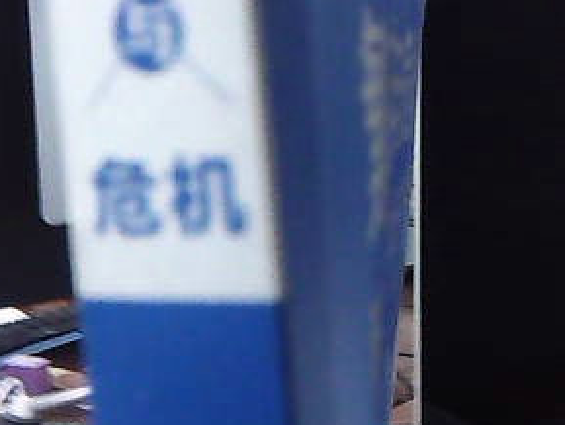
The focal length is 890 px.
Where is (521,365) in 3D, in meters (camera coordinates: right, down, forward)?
(0.134, 0.086, 0.492)

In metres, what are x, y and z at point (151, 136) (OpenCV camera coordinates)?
(-0.009, -0.005, 0.064)

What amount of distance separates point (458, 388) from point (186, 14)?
430 mm

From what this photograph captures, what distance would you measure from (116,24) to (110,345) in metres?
0.024

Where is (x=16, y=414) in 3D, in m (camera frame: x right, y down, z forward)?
(-0.231, 0.176, 0.815)

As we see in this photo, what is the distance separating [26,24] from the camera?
836 millimetres

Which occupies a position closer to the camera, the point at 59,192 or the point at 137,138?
the point at 137,138

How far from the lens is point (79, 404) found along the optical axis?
0.916m

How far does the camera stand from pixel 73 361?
1.017 m

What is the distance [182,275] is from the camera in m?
0.065

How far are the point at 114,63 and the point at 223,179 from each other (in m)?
0.011

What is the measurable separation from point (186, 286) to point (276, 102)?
0.015m

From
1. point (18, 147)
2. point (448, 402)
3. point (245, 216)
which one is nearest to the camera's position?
point (245, 216)

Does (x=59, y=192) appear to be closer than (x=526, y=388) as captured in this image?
No

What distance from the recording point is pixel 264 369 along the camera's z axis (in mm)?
65

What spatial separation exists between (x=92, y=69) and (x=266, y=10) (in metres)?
0.013

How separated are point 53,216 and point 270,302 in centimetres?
82.4

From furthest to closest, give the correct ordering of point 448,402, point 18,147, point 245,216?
point 18,147 → point 448,402 → point 245,216

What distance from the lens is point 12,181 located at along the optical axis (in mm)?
843

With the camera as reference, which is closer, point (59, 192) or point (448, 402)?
point (448, 402)

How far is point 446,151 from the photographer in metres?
0.439

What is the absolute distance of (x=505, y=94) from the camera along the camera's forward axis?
0.459 meters

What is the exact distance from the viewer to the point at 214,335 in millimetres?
66
